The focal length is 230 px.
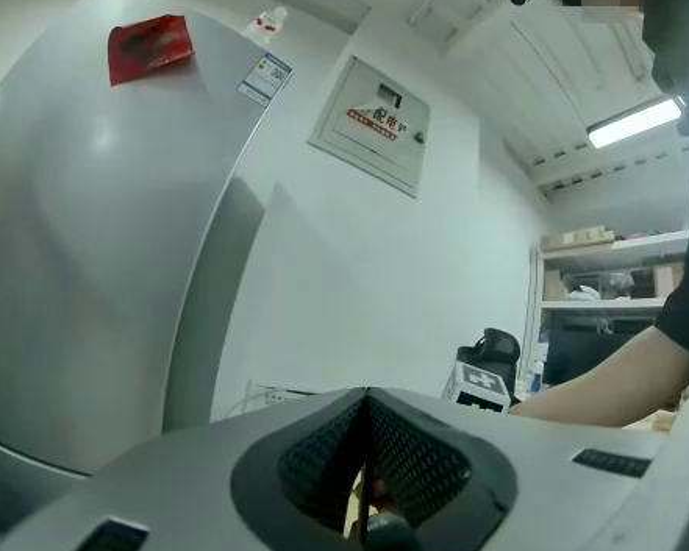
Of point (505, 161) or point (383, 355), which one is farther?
point (505, 161)

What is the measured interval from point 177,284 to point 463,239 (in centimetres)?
107.6

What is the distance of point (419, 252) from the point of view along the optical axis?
902mm

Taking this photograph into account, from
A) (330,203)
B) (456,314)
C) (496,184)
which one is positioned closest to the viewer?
(330,203)

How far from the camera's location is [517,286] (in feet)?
5.127

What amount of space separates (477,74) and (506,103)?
37.9 cm

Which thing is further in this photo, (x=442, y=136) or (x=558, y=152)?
(x=558, y=152)

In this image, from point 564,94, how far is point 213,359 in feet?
8.880

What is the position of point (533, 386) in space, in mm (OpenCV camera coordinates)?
(1232, 760, 1204)

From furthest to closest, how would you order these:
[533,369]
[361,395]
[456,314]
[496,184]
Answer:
1. [496,184]
2. [533,369]
3. [456,314]
4. [361,395]

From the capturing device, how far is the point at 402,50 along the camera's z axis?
38.19 inches

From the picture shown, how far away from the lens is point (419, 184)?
3.029 ft

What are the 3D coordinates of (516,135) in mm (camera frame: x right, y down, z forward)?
(1547, -1293, 1618)

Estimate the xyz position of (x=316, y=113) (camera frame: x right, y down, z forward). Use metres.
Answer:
(-0.114, -0.595, 0.762)

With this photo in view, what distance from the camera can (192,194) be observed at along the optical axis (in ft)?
1.078

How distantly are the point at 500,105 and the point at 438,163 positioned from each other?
4.172 feet

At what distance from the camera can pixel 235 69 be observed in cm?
33.8

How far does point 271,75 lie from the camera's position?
0.380 meters

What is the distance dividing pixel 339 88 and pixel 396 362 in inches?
43.58

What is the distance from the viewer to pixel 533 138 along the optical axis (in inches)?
61.62

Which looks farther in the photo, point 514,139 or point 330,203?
point 514,139

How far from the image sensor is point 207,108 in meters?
0.324

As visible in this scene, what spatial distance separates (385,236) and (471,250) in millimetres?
494
